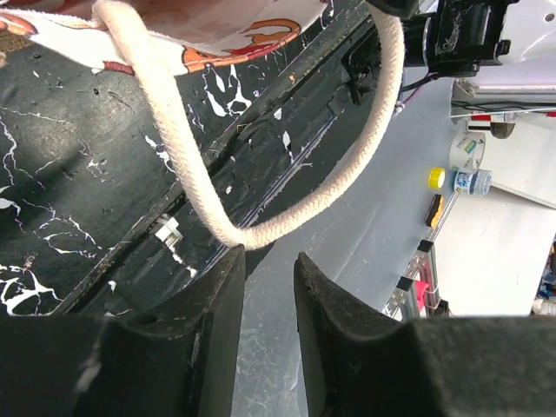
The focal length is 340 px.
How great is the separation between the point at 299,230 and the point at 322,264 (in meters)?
0.09

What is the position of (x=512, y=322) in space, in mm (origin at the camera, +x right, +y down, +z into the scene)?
(24, 11, 34)

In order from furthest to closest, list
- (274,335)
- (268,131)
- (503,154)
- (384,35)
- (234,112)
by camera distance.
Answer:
(503,154) > (274,335) > (268,131) > (234,112) > (384,35)

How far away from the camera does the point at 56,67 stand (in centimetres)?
20.0

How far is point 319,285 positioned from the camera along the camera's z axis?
98mm

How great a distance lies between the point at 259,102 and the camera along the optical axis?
0.33m

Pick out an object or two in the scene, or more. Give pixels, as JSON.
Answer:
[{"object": "cream-white rope handle", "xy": [218, 221]}]

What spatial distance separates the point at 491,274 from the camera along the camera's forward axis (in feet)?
7.20

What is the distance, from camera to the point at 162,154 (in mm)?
263

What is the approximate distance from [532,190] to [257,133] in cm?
267.0

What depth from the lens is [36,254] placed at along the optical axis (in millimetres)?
215

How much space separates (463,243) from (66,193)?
2598mm

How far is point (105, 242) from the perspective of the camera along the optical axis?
24.6 cm

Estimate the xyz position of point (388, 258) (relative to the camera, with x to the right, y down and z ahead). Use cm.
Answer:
(22.3, 9.1, 64.9)

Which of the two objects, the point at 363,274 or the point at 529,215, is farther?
the point at 529,215

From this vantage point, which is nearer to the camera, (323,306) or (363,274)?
(323,306)

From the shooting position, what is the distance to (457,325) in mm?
33

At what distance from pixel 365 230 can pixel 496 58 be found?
0.941 ft
